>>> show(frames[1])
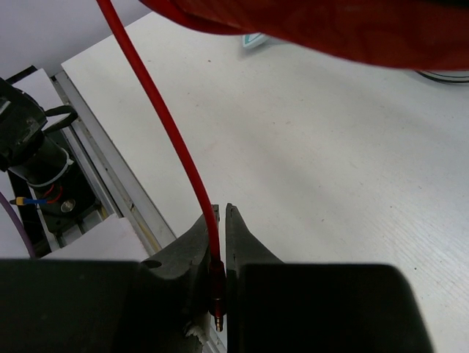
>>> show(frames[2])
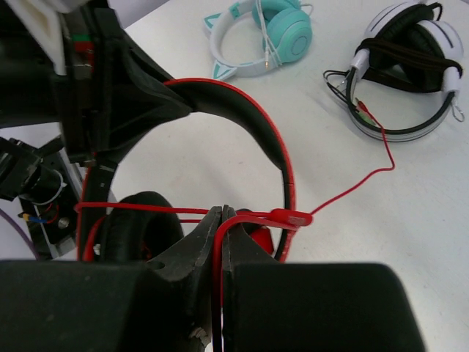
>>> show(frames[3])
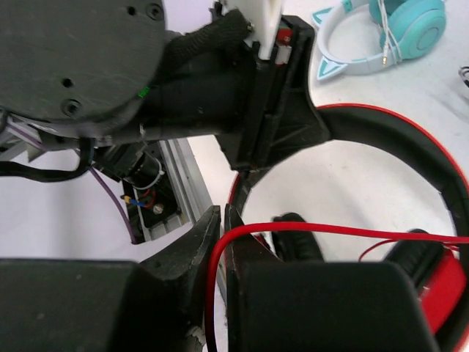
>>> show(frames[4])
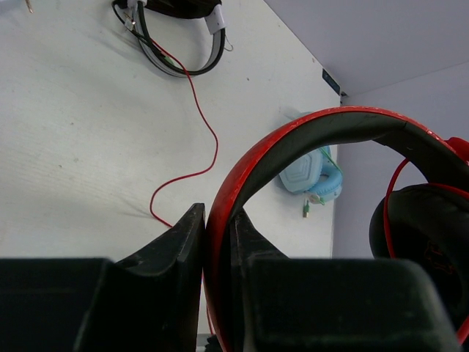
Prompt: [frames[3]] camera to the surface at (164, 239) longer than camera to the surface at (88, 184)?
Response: Nope.

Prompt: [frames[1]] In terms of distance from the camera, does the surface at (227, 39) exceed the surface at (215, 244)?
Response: Yep.

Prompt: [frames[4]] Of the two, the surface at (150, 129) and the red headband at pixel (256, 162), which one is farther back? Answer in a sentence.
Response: The surface at (150, 129) sits farther back.

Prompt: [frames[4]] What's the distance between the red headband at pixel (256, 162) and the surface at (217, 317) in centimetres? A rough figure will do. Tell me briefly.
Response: Just about 6 cm.

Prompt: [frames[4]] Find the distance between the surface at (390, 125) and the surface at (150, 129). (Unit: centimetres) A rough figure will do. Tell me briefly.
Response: Best guess: 35 cm.

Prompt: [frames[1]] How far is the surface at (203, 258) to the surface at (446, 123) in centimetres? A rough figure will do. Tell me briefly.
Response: Approximately 38 cm.

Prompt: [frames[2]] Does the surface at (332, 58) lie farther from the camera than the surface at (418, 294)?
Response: Yep.

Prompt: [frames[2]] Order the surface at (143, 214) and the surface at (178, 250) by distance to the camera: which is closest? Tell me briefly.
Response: The surface at (178, 250), it seems.

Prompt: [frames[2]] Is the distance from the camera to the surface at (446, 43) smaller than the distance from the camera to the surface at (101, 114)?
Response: Nope.

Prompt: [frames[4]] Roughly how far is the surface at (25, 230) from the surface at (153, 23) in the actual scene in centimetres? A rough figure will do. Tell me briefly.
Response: 35 cm

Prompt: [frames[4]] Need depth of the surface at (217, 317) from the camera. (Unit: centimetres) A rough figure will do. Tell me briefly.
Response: Somewhere near 11 cm.

